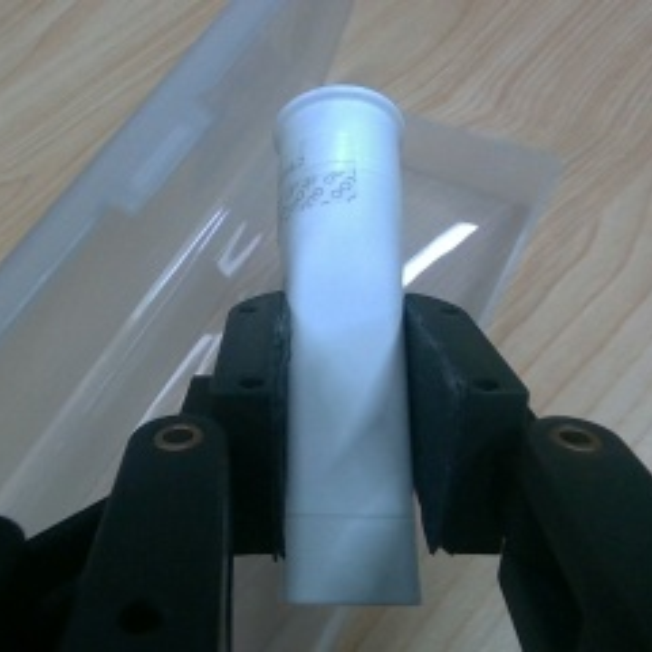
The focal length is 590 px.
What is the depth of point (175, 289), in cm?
16.4
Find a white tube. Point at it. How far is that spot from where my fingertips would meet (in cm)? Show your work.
Where the fingertips would meet: pixel (341, 360), depth ≈ 11.2 cm
White tube: pixel (340, 270), depth ≈ 9.7 cm
Ahead = object depth - fingertip depth = 9.7 - 11.2 = -1.5 cm
Right of the fingertips ≈ -0.2 cm
Down from the fingertips ≈ -1.6 cm
Straight-line distance = √(ahead² + right² + down²) = √((-1.5)² + (-0.2)² + (-1.6)²) = 2.2 cm
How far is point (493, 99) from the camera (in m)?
0.189
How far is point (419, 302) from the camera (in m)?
0.100
